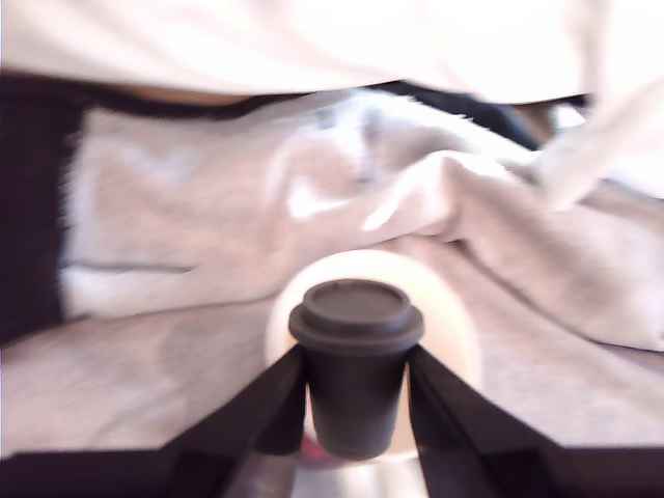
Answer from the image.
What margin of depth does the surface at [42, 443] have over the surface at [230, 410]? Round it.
0.11 meters
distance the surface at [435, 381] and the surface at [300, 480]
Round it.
0.14 meters
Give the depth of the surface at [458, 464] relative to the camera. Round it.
0.08 meters
